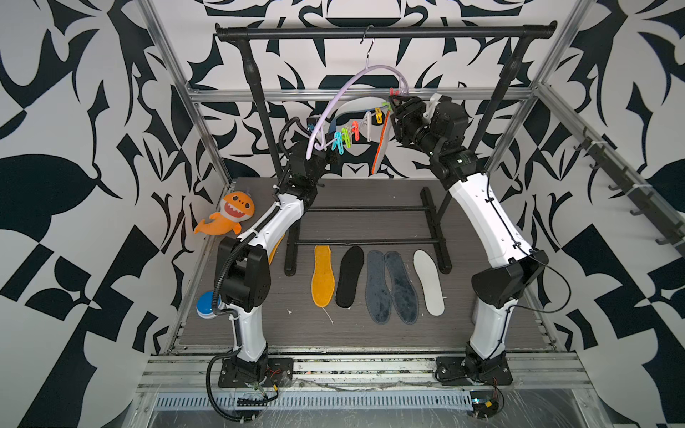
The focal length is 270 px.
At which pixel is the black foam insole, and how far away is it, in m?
(353, 261), 0.979 m
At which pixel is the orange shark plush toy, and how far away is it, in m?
(236, 207), 1.024 m
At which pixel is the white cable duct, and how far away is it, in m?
(426, 399), 0.719 m
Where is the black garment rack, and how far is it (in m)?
(523, 31), 0.534 m
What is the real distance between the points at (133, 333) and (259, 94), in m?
0.711
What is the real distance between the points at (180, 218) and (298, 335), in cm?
56.2
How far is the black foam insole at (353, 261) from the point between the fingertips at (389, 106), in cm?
54.1
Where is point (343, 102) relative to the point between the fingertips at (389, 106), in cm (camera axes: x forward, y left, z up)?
7.7, 12.0, 3.9
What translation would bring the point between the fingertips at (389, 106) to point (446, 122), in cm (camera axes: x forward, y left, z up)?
-17.2, -8.4, -9.9
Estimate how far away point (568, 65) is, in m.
0.817
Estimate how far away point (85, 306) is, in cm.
58.6
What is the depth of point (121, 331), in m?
0.674
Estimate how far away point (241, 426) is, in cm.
67.9
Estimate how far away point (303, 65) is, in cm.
88.7
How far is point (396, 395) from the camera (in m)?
0.726
